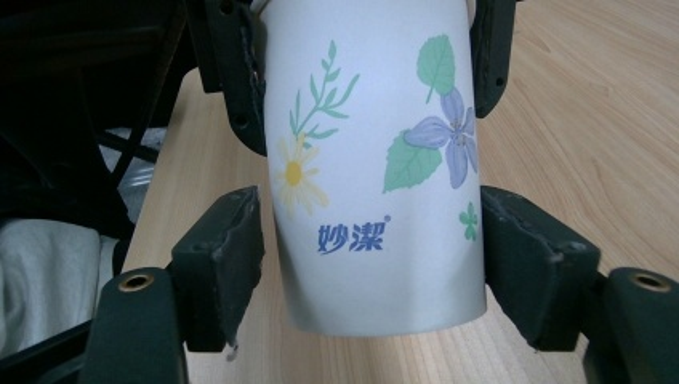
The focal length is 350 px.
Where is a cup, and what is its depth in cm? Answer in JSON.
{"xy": [370, 122], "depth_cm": 7.6}
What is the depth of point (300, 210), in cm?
8.1
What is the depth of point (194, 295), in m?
0.067
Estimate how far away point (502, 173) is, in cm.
25.8
